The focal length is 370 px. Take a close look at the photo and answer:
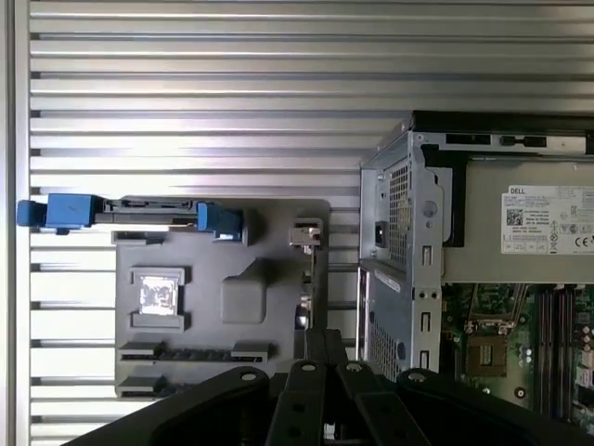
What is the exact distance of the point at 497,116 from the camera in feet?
0.703

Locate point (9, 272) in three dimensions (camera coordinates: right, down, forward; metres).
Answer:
(-0.300, 0.047, 0.378)

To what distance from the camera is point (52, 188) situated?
14.93 inches

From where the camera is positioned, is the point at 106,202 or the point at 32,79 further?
the point at 32,79

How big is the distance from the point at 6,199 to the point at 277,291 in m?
0.296

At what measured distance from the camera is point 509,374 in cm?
37.1

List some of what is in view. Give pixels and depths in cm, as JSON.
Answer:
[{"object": "grey holder", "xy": [270, 233], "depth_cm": 37.2}, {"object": "ram", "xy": [190, 353], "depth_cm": 36.2}, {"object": "square chip", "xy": [156, 294], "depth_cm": 36.0}]

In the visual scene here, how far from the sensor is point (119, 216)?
22.5 cm

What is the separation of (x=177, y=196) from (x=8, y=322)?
220 millimetres

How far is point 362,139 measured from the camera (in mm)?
379

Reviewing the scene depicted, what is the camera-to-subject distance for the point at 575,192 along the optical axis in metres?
0.226

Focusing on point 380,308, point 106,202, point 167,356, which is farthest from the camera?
point 167,356

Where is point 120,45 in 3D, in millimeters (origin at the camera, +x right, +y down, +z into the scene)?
(-184, -188, 377)

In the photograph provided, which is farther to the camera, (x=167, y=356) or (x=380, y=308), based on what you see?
(x=167, y=356)

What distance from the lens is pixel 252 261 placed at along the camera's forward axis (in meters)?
0.371

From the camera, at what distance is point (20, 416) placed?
14.90 inches

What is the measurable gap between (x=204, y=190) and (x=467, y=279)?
0.262m

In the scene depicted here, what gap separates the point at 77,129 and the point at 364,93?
0.300m
